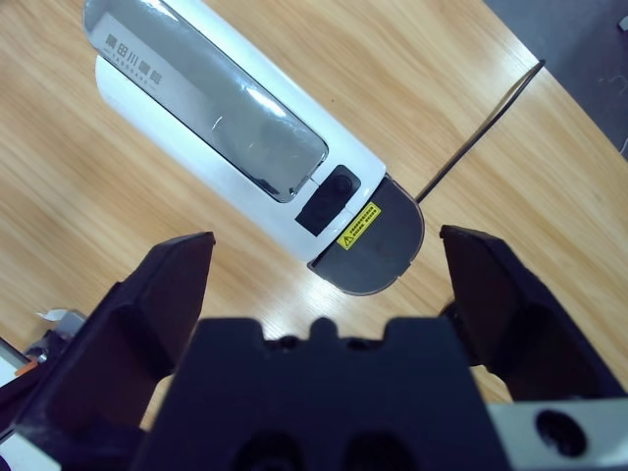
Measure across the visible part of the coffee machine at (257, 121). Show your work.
Real span ≈ 9.3 cm
Edge pixels: (205, 184), (292, 81)
Span in pixels = √((292 − 205)² + (184 − 81)²) = 135 px
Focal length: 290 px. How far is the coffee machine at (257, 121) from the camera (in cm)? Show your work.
Distance from the camera = focal length × real span / span in pixels = 290 × 9.3 / 135 = 20.0 cm
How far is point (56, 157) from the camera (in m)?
0.376
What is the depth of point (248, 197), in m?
0.198
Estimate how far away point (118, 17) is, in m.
0.168
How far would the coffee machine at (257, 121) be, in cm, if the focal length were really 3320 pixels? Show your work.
Distance from the camera = focal length × real span / span in pixels = 3320 × 9.3 / 135 = 228.7 cm
